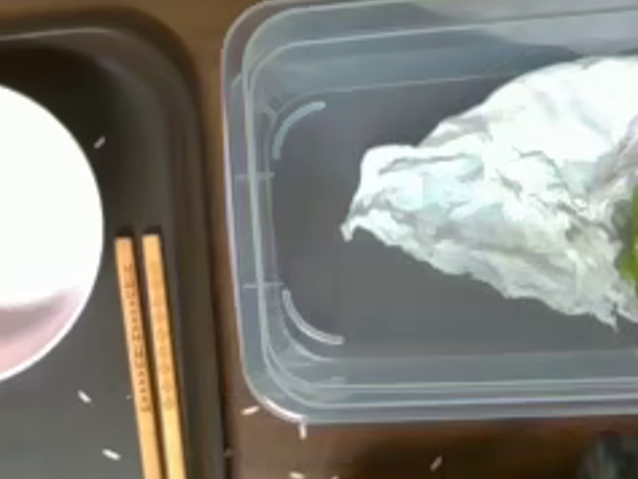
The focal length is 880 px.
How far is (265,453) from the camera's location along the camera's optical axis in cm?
37.0

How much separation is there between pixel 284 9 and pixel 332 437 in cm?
18.0

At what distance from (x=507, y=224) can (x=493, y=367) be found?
58mm

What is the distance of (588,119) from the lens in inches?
14.26

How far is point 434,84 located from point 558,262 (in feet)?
0.280

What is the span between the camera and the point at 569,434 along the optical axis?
380 mm

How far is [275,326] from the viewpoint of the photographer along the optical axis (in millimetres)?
368

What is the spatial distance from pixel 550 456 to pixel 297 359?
0.106 meters

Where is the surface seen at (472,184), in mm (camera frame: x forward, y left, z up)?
(359, -57, 22)

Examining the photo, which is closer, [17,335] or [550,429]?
[17,335]

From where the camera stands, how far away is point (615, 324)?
1.217 feet

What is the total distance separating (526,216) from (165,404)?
16.1cm

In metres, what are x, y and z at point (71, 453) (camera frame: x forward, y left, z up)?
(0.361, 0.104, -0.091)

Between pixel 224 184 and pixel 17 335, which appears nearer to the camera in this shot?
pixel 17 335

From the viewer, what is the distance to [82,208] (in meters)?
0.342

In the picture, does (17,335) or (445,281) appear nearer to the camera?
(17,335)

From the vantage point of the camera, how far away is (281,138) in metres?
0.373

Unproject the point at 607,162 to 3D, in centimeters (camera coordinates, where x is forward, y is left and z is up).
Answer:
(36.3, -10.7, 3.0)

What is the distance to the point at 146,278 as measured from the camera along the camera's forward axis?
0.366 m

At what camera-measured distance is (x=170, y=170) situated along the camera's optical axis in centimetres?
37.1

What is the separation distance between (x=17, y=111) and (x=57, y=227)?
0.176 ft
